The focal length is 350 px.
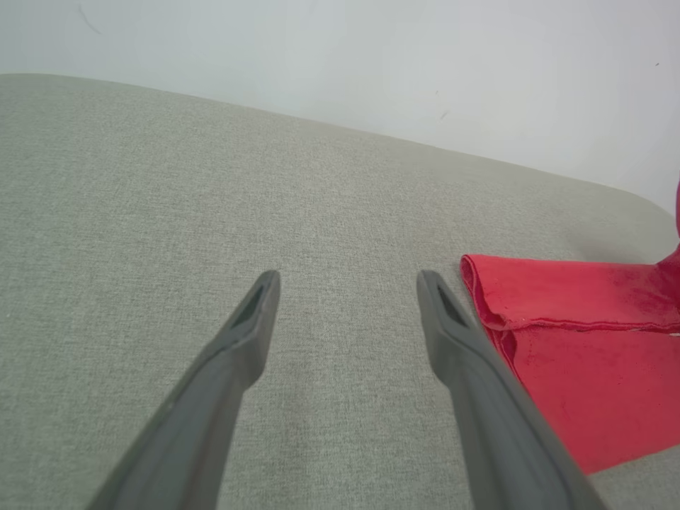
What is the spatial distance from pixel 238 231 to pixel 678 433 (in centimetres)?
32.5

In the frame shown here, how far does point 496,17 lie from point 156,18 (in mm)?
512

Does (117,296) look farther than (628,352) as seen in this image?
No

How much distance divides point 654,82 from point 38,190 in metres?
0.956

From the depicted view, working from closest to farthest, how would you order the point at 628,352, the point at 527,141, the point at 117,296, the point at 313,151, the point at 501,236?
the point at 117,296 → the point at 628,352 → the point at 501,236 → the point at 313,151 → the point at 527,141

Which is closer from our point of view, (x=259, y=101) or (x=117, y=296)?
(x=117, y=296)

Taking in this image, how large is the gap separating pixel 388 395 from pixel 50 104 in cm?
38.2

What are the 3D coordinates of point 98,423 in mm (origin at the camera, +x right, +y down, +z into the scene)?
(-106, 75, 151)

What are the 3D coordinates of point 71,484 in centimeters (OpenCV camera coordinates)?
(-10.9, 9.3, 13.7)

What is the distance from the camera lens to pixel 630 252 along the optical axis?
1.233ft

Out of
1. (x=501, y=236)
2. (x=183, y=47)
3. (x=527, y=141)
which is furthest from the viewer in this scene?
(x=527, y=141)

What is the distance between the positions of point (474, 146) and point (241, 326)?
0.699 meters

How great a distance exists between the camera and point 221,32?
491 mm

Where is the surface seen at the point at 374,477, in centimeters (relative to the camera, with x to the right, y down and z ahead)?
(1.6, 10.7, 16.7)

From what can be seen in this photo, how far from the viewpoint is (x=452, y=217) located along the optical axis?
1.039 ft

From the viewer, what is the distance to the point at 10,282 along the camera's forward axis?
17.7 centimetres

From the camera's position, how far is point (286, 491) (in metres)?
0.156

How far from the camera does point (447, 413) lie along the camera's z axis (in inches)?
7.63

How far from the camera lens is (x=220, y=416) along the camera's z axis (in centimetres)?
6.9

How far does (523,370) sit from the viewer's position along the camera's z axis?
0.702ft

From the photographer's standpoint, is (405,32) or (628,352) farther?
(405,32)

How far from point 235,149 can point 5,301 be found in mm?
199

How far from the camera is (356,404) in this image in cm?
18.4
